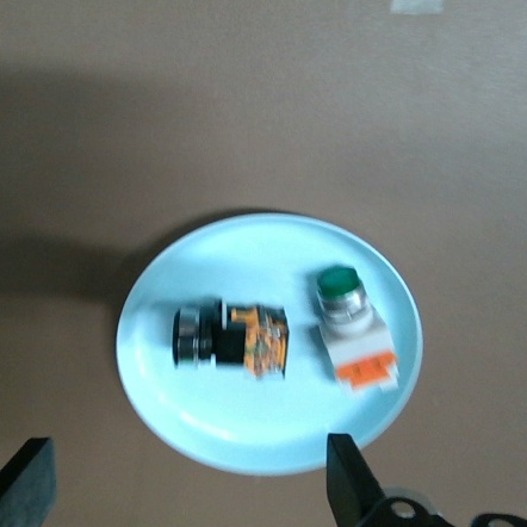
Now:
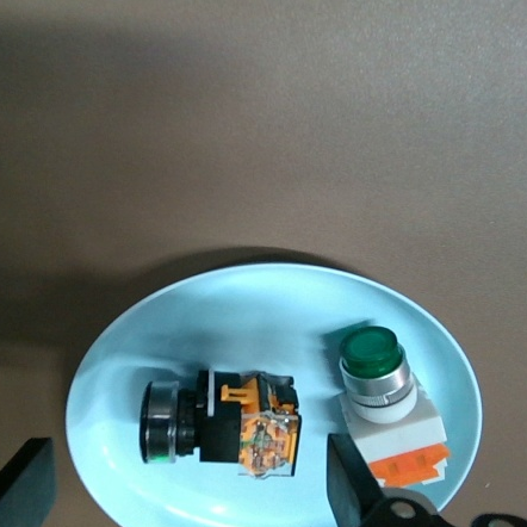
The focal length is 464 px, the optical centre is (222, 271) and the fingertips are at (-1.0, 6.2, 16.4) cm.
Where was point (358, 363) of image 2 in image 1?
[329, 290]
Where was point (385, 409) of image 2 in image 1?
[349, 324]
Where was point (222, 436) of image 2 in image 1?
[232, 345]
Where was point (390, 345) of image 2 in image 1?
[352, 277]
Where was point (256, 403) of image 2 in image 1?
[257, 321]
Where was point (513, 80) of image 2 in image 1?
[429, 91]
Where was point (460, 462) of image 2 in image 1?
[407, 370]
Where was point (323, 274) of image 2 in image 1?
[302, 225]
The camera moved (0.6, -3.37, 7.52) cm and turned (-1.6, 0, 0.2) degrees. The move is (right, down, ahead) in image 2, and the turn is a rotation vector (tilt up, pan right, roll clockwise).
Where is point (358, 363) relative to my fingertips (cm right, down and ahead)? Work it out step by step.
Same point in image 1: (329, 290)
Lens distortion: small
Without the rotation = (329, 290) rotated by (1.6, 0, -0.2) degrees = (329, 277)
Disparity in y = 277 - 363 = -86 px
Pixels from centre = 277 - 271 = 6 px
Depth = (focal length * move down - pixels from centre * move ahead) / disparity = (464 * (-3.37) - 6 * 7.52) / (-86) = (-1563.68 - 45.12) / (-86) = -1608.8 / (-86) = 18.7 cm
Right of the camera = (x - centre x) * depth / focal length = (358 - 222) * 18.7 / 464 = 5.5 cm
Down from the camera = (y - centre y) * depth / focal length = (363 - 271) * 18.7 / 464 = 3.7 cm
Offset = (right, down, depth) - fingertips = (5.5, 3.7, 18.7) - (-1.0, 6.2, 16.4) = (6.5, -2.5, 2.3) cm
Would closing now pinch that exact spot? no
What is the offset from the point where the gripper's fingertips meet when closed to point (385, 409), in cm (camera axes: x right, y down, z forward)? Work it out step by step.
Same point in image 1: (349, 324)
Lens distortion: small
Without the rotation = (349, 324) rotated by (1.6, 0, -0.2) degrees = (349, 310)
Disparity in y = 310 - 409 = -99 px
Pixels from centre = 310 - 271 = 39 px
Depth = (focal length * move down - pixels from centre * move ahead) / disparity = (464 * (-3.37) - 39 * 7.52) / (-99) = (-1563.68 - 293.28) / (-99) = -1856.96 / (-99) = 18.8 cm
Right of the camera = (x - centre x) * depth / focal length = (385 - 222) * 18.8 / 464 = 6.6 cm
Down from the camera = (y - centre y) * depth / focal length = (409 - 271) * 18.8 / 464 = 5.6 cm
Offset = (right, down, depth) - fingertips = (6.6, 5.6, 18.8) - (-1.0, 6.2, 16.4) = (7.6, -0.6, 2.4) cm
Would closing now pinch that exact spot? no
